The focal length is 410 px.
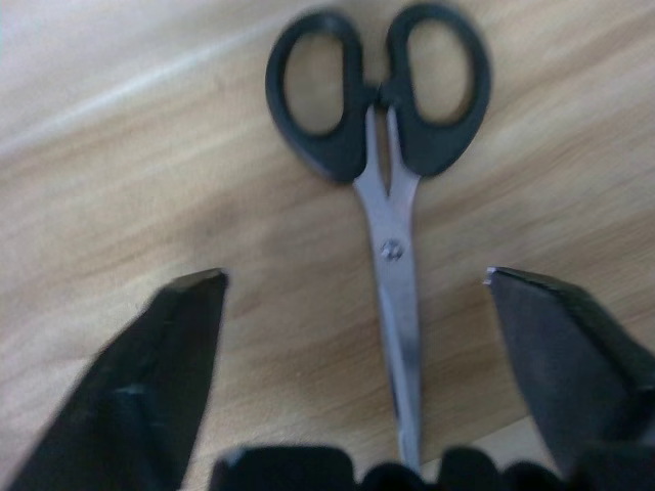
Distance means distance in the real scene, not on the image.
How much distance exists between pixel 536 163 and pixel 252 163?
87mm

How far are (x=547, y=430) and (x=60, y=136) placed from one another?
0.161 meters

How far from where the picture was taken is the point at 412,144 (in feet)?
0.387

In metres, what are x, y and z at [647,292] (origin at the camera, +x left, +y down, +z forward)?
(-0.092, 0.012, 0.113)

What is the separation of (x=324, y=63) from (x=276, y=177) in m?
0.040

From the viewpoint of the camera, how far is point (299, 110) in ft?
0.419

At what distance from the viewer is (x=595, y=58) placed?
0.401 ft

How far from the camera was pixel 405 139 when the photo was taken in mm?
118

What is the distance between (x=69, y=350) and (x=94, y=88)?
0.285 ft

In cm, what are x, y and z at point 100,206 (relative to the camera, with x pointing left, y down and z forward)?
(7.3, -1.4, 13.0)

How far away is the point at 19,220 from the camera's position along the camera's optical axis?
0.132 m

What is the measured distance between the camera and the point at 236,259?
12.4 centimetres

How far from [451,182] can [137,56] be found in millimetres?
112

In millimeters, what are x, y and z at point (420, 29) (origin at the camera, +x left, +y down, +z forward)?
(-30, -70, 127)

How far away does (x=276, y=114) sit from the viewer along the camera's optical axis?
0.400 ft

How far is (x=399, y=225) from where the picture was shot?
0.117 m

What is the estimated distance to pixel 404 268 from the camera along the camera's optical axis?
11.8cm

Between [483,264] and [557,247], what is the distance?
0.073 ft
